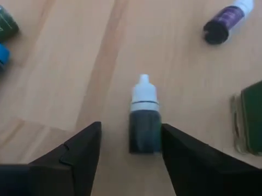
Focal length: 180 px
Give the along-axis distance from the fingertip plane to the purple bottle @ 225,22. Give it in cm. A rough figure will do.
3 centimetres
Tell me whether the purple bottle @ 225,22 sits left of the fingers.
no
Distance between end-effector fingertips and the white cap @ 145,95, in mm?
22 millimetres
